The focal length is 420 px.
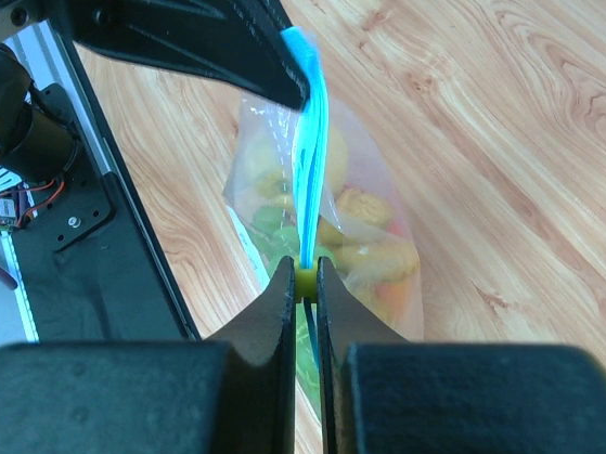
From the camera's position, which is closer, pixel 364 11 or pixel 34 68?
pixel 364 11

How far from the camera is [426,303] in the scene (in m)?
0.303

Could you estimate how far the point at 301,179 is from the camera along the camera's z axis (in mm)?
131

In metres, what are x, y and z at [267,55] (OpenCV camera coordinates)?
(-0.011, -0.053, 0.129)

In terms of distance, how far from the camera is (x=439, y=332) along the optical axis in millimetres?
295

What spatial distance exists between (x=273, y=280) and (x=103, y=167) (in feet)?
1.184

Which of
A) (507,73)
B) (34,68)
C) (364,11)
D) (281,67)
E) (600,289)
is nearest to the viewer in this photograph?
(281,67)

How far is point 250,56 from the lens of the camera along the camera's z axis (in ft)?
0.431

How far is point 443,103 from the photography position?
351 millimetres

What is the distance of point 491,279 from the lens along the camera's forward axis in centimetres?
29.7

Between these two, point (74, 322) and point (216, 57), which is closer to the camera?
point (216, 57)

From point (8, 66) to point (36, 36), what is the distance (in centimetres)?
23.8

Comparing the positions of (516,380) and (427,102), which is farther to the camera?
(427,102)

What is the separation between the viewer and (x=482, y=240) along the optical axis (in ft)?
1.008

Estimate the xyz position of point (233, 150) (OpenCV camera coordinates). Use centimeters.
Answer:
(-6.4, -7.2, 39.1)

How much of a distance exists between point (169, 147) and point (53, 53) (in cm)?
23.3

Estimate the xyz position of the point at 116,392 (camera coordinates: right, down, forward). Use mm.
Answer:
(-14, 13, 33)

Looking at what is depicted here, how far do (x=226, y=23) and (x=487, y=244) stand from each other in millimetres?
252

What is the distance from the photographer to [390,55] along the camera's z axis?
14.94 inches

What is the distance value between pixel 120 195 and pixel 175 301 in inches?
4.89

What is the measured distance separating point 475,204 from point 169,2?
26.3 centimetres

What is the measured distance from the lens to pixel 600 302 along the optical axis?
27.5 centimetres

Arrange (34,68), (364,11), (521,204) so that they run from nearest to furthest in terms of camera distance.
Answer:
(521,204) < (364,11) < (34,68)
